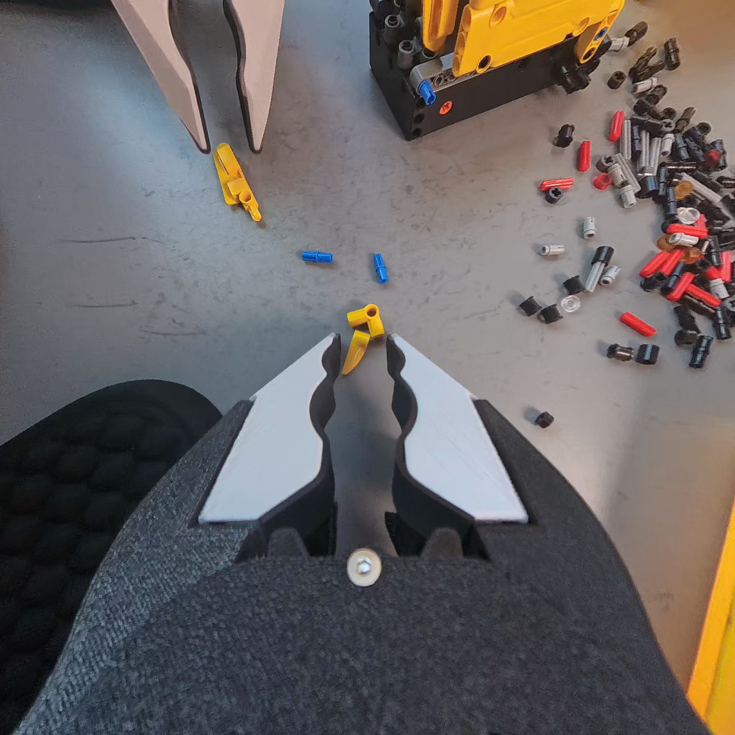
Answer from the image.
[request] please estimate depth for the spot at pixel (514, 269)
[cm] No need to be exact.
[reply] 16 cm
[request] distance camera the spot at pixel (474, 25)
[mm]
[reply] 120 mm
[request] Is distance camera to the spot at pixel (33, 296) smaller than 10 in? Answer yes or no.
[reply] yes
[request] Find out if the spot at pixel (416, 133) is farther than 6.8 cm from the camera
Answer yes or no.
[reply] yes
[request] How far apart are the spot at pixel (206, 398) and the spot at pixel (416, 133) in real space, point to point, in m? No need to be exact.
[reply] 0.18 m
